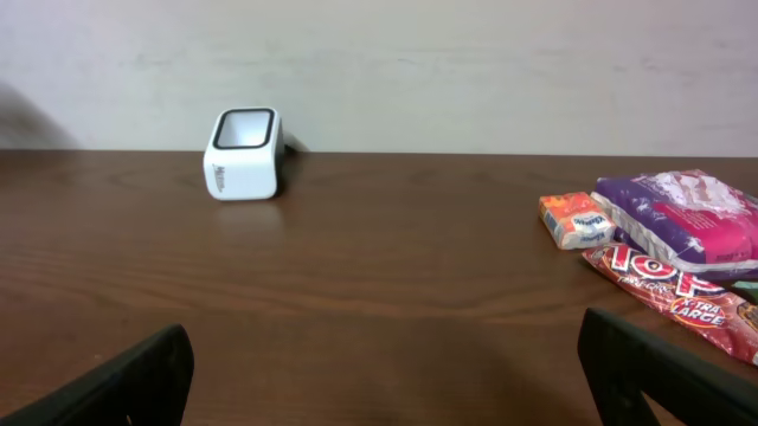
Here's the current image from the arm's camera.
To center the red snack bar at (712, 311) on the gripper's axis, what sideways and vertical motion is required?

right: 0.260 meters; down: 0.122 meters

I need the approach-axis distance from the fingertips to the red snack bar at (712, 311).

0.167 meters

